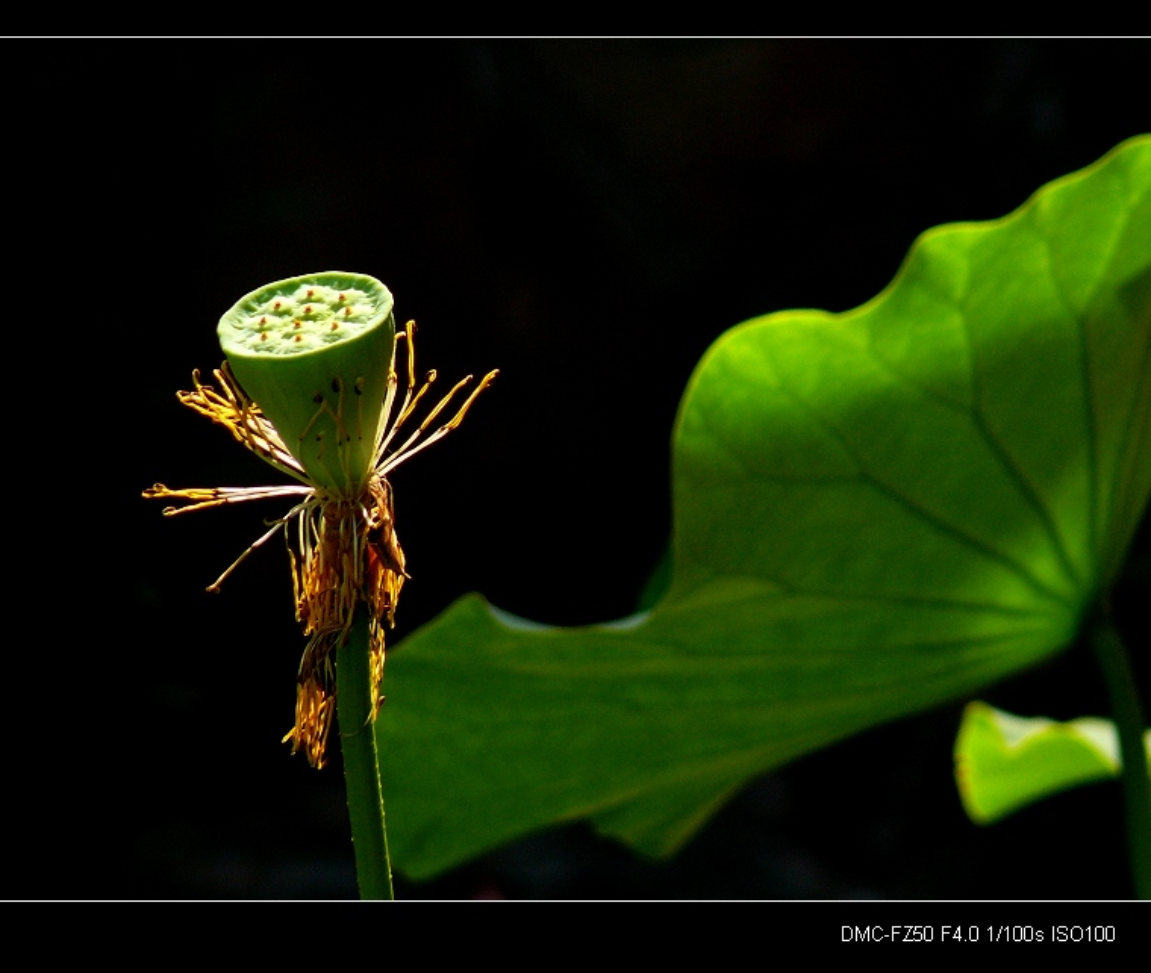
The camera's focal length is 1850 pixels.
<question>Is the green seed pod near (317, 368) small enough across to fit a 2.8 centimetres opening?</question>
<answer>no</answer>
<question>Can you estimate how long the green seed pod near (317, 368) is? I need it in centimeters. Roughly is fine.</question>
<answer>7</answer>
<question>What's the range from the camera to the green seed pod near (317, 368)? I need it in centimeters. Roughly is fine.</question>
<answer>58</answer>
